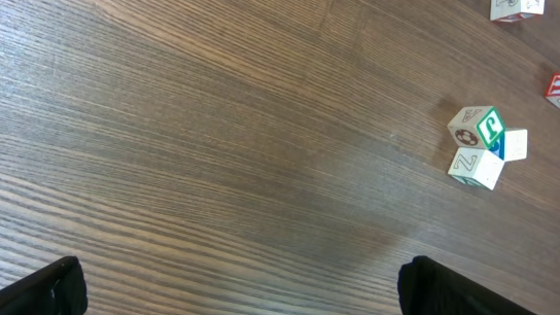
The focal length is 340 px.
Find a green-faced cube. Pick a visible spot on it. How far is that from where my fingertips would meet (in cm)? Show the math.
Where the fingertips would meet: pixel (243, 274), depth ≈ 9.5 cm
Green-faced cube: pixel (477, 128), depth ≈ 30.1 cm
Forward = object depth - fingertip depth = 30.1 - 9.5 = 20.6 cm
Right of the fingertips ≈ 21.0 cm
Down from the fingertips ≈ -5.9 cm
Straight-line distance = √(forward² + right² + down²) = √(20.6² + 21.0² + (-5.9)²) = 30.0 cm
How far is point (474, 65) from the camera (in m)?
0.33
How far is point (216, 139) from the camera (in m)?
0.26
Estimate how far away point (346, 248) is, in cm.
30.7
